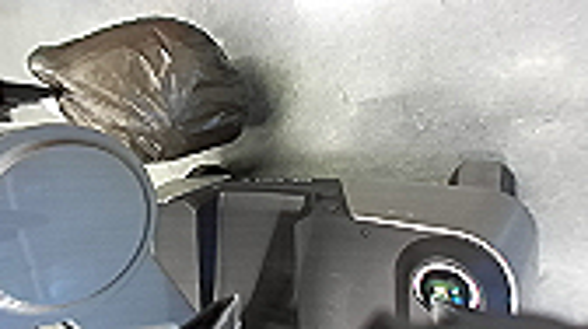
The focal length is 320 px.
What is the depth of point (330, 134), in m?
0.634
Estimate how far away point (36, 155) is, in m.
0.197
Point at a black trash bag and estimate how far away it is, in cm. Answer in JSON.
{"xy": [148, 82], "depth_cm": 50.4}
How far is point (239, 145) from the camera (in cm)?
77.4
